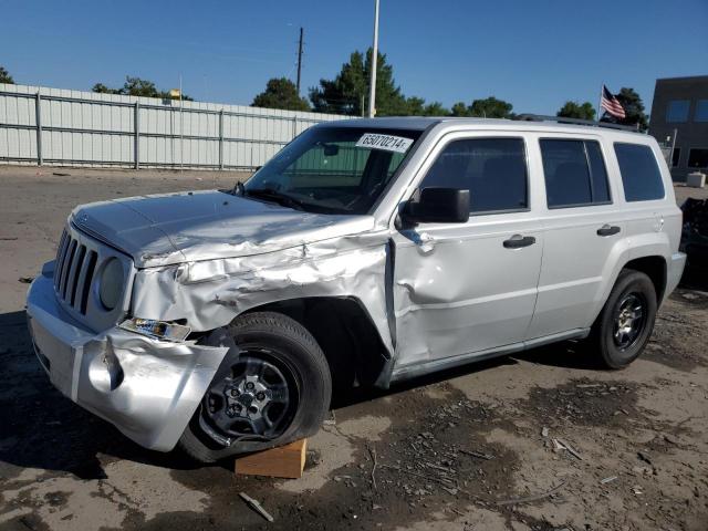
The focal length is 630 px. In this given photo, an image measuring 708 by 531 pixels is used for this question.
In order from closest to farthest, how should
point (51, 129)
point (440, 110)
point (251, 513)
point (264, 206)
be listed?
point (251, 513), point (264, 206), point (51, 129), point (440, 110)

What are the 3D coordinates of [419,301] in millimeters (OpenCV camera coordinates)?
(389, 212, 3729)

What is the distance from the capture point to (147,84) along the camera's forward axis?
163 ft

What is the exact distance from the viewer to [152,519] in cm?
298

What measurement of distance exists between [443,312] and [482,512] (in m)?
1.18

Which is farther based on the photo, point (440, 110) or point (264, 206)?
point (440, 110)

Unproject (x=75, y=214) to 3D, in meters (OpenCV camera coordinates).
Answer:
(-1.66, -0.31, 3.76)

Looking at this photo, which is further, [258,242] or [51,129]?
[51,129]

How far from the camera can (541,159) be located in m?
4.41

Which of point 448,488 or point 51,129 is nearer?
point 448,488

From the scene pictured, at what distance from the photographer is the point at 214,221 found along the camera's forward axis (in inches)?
132

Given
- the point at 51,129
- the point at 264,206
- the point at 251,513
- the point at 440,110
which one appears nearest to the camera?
the point at 251,513

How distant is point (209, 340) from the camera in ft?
9.88

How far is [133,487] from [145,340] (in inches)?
35.8

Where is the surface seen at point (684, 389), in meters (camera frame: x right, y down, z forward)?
(2.62, 0.99, 5.01)

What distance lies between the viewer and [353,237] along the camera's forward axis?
3426 mm

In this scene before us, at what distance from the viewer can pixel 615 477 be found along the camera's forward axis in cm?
360

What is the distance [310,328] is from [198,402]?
92 cm

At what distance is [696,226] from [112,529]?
8876mm

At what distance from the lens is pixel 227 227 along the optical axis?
10.7 ft

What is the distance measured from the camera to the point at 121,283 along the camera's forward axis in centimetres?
301

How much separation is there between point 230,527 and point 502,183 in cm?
269

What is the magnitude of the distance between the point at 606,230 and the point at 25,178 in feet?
59.0
